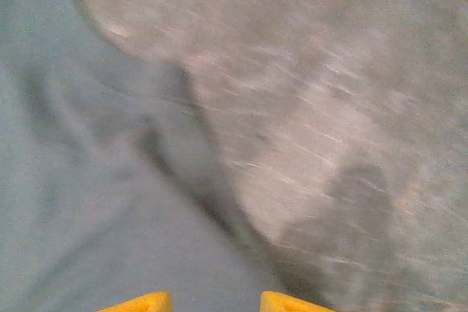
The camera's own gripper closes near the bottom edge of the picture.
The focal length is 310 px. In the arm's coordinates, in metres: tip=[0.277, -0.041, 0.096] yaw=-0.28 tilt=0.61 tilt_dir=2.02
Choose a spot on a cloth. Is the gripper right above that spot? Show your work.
Cloth: pixel (74, 227)
Going straight down, the gripper lands at: (283, 251)
Offset right in the picture ≈ -0.155 m
Offset up in the picture ≈ 0.006 m
Picture right, in the arm's axes = (cos(yaw), sin(yaw)) = (cos(-0.28), sin(-0.28)) = (0.961, -0.276)
Picture up, in the arm's axes = (-sin(yaw), cos(yaw)) = (0.276, 0.961)
Move = offset right · picture right + offset up · picture up = -0.155 · (0.961, -0.276) + 0.006 · (0.276, 0.961) = (-0.147, 0.049) m
New position = tip + move = (0.277, -0.041) + (-0.147, 0.049) = (0.130, 0.008) m
Length of the move = √((-0.147)² + 0.049²) = 0.155 m
Lined up (within 0.02 m)? 0.155 ≥ 0.02, so no
